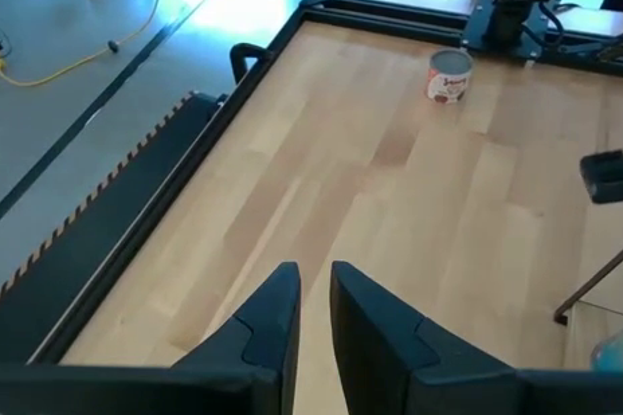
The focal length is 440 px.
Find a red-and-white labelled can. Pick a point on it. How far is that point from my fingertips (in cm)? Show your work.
Where the fingertips would meet: pixel (311, 280), depth ≈ 11.0 cm
Red-and-white labelled can: pixel (450, 66), depth ≈ 66.2 cm
Forward = object depth − fingertip depth = 66.2 − 11.0 = 55.2 cm
Right of the fingertips ≈ 26.5 cm
Down from the fingertips ≈ -23.1 cm
Total distance = √(forward² + right² + down²) = √(55.2² + 26.5² + (-23.1)²) = 65.4 cm
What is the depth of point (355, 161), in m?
0.652
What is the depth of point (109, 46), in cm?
243.2
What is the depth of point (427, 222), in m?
0.578
